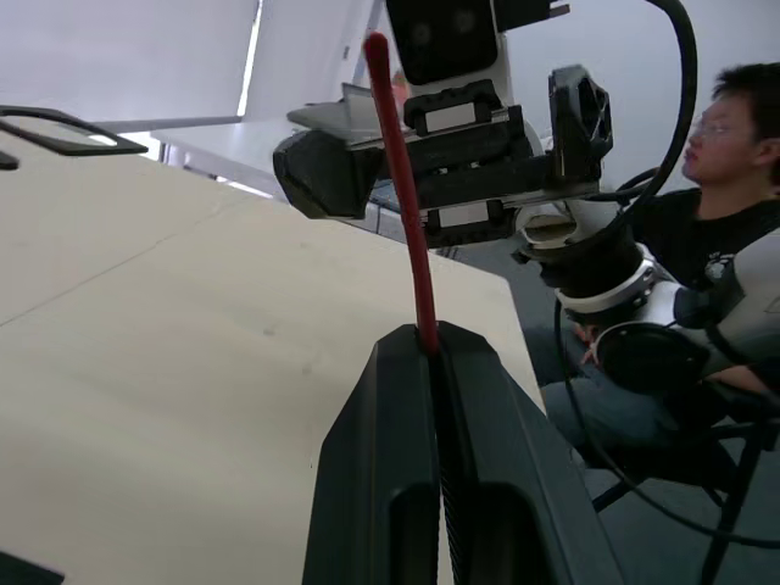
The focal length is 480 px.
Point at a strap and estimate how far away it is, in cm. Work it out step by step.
Location: (402, 183)
Opposite edges: (373, 32), (434, 351)
Size in the image = √((434 − 373)² + (351 − 32)²) = 325 px
Actual size ≈ 5.0 cm
Depth = focal length × actual size / size in the image = 480 × 5.0 / 325 = 7.4 cm
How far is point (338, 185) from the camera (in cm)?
17.7
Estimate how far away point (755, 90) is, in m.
0.889
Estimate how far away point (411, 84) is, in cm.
18.7
